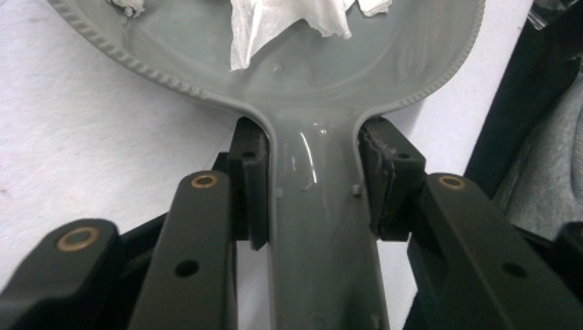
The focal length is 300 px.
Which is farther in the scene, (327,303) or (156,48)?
(156,48)

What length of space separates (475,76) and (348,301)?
145 mm

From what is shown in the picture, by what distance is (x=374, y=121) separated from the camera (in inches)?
3.96

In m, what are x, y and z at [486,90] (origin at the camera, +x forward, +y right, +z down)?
(0.161, 0.105, -0.041)

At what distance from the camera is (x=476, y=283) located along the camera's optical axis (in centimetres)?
5.1

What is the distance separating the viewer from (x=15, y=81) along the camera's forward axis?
0.105 meters

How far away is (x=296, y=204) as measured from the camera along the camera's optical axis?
87 mm

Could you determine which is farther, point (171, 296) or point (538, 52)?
point (538, 52)

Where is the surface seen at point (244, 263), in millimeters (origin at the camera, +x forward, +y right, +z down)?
(114, -18, 38)

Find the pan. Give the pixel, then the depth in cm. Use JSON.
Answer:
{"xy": [310, 83], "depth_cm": 12.2}

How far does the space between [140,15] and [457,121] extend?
5.90 inches

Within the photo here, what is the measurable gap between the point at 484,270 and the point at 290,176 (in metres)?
0.054

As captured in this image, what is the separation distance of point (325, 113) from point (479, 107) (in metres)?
0.103

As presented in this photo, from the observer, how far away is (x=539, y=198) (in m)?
0.218

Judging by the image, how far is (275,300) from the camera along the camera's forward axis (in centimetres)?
7.8

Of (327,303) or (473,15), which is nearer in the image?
(327,303)

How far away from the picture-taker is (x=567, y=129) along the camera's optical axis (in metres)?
0.230

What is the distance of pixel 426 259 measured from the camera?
74mm
